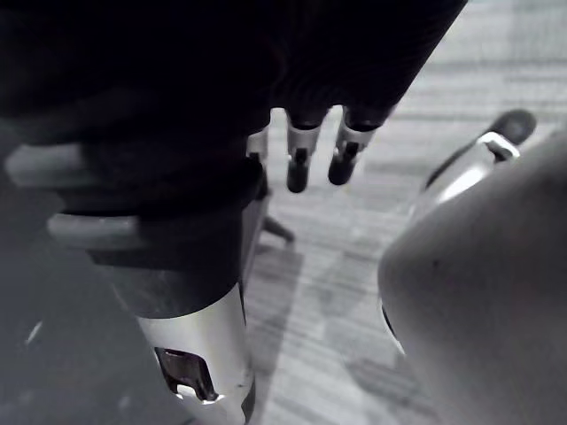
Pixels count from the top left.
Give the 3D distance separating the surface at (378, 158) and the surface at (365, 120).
57.3 cm.
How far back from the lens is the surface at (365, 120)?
12.3 cm.
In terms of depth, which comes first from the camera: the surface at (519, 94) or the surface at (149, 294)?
The surface at (149, 294).
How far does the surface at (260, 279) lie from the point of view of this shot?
72.2 cm.
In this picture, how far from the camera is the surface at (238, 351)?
9.8 cm.
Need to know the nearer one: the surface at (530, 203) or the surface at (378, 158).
The surface at (530, 203).
